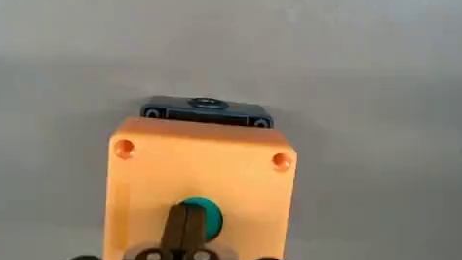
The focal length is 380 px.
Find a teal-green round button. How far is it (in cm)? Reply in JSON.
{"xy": [212, 211], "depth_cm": 16.0}
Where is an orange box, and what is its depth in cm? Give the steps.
Position in the image: (165, 162)
Opposite edges: (107, 191), (289, 201)
Size in pixels = √((289 - 107)² + (201 - 191)²) = 182 px
True size ≈ 7.6 cm
Depth = focal length · true size / size in pixels = 380 · 7.6 / 182 = 15.9 cm
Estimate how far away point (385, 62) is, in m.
0.224
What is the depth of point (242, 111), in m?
0.207
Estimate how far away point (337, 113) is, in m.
0.229
